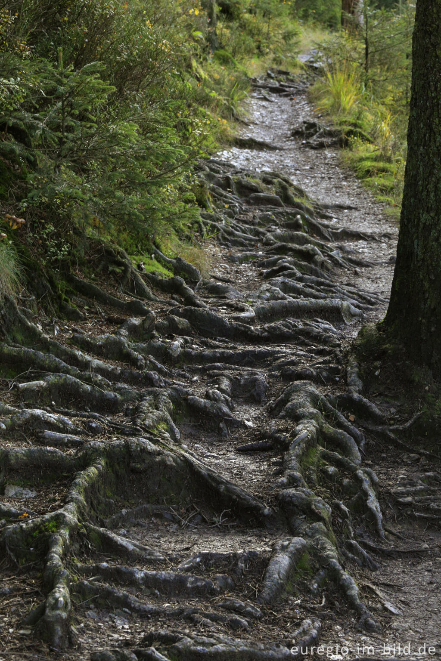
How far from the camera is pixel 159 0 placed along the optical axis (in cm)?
1085

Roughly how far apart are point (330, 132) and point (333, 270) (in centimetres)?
839

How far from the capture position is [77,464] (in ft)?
12.5

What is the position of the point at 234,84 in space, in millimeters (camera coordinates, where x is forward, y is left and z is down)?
(17906, -441, -7529)

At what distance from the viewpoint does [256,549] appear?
11.7 feet

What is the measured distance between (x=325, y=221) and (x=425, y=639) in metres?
10.00

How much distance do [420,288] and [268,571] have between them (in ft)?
9.09

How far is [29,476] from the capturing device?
368 centimetres

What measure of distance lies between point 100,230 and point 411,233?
3683mm

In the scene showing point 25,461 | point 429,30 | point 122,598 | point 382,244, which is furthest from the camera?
point 382,244

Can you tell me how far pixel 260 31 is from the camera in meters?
25.6

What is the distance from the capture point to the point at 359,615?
3311 mm

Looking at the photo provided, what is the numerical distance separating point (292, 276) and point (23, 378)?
5.05 m

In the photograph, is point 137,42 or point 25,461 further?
point 137,42

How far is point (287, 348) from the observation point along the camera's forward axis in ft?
21.7

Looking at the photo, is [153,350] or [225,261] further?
[225,261]

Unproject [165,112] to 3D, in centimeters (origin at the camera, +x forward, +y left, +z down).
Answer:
(668, 63, -249)

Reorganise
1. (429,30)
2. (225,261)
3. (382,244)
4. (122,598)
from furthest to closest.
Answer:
1. (382,244)
2. (225,261)
3. (429,30)
4. (122,598)

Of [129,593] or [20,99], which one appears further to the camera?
[20,99]

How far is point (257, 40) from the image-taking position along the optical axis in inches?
987

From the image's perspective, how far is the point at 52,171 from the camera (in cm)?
516

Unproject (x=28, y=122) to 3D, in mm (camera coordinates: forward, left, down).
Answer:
(5246, 1723, -1870)

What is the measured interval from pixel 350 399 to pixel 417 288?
3.78ft
